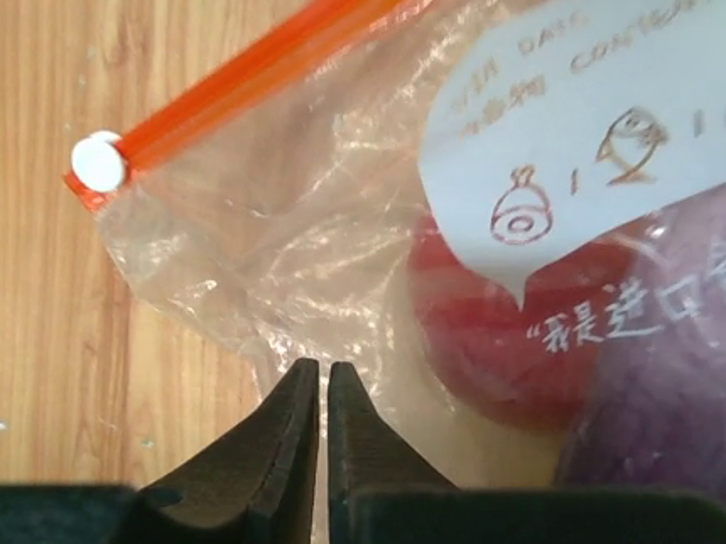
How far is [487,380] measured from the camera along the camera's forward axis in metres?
0.131

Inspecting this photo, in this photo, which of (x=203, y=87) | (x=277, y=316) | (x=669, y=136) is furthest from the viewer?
(x=277, y=316)

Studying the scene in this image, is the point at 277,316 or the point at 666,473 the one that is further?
the point at 277,316

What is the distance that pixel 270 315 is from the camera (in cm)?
21.6

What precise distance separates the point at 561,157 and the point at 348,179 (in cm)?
11.4

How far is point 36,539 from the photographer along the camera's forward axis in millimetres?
31

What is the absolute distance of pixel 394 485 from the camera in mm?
79

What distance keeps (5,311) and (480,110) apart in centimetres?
19.6

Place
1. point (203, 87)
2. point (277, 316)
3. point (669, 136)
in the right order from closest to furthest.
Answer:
point (669, 136), point (203, 87), point (277, 316)

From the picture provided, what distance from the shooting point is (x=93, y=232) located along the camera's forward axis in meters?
0.229

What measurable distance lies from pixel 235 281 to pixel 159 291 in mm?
27

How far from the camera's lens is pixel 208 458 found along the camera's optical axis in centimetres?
8.8

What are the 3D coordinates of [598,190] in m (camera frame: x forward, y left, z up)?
(0.101, -0.036, 0.012)

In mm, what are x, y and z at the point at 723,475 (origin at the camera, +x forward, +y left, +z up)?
(102, -56, -32)

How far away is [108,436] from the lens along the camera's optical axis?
22.8 centimetres

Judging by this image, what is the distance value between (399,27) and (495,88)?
0.305 ft

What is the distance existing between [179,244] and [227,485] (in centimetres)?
15.4

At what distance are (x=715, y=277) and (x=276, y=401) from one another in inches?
2.89

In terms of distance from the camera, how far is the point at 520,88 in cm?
11.6

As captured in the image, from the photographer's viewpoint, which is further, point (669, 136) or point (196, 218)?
point (196, 218)

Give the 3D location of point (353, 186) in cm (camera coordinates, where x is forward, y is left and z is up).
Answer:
(21.3, 0.3, 2.7)

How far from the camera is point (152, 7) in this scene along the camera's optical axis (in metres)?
0.226

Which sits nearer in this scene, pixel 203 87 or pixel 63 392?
pixel 203 87
